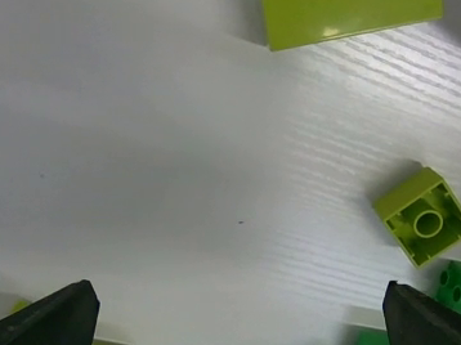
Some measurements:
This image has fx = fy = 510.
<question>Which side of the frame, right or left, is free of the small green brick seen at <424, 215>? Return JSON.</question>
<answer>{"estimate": "left"}</answer>
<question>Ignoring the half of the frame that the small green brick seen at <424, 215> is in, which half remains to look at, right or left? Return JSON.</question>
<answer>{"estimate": "left"}</answer>
